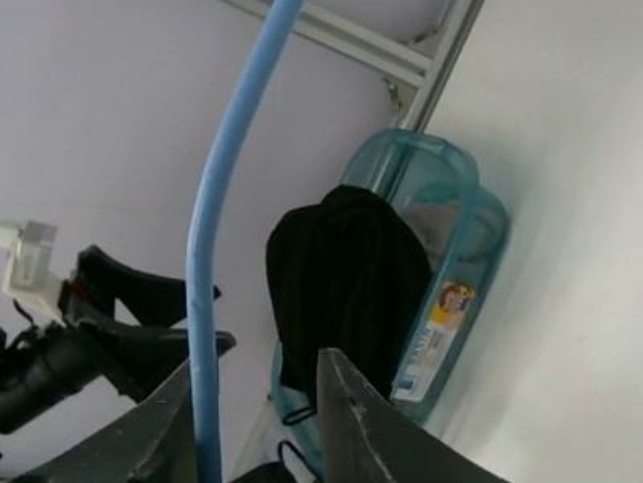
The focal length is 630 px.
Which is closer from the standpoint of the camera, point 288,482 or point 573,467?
point 573,467

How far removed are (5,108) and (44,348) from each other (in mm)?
336

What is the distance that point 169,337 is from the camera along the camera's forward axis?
46.1cm

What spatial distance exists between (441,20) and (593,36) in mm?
238

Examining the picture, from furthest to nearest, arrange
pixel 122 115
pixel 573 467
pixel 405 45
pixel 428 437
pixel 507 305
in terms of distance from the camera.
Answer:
1. pixel 405 45
2. pixel 122 115
3. pixel 507 305
4. pixel 573 467
5. pixel 428 437

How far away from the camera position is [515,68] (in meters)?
0.690

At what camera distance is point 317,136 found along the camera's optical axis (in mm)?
826

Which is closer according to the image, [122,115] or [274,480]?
[274,480]

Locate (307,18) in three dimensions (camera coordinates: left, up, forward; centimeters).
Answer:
(1.6, 25.1, 72.3)

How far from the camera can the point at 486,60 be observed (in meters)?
0.734

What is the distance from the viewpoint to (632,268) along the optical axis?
19.87 inches

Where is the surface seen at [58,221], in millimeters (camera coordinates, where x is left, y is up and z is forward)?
(319, 24, 746)

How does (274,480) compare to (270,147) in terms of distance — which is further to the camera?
(270,147)

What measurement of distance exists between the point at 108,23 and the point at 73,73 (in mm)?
67

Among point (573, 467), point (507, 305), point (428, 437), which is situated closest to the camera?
point (428, 437)

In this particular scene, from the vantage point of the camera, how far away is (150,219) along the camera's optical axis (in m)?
0.788

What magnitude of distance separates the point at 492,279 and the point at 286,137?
1.077ft

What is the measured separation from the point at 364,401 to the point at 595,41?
1.951ft

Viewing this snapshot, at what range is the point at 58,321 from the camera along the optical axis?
461mm

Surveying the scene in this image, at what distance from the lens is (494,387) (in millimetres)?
589

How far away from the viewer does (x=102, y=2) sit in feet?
2.219

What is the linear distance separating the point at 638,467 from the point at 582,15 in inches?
16.40

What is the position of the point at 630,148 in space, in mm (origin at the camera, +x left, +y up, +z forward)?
(-255, 76, 538)
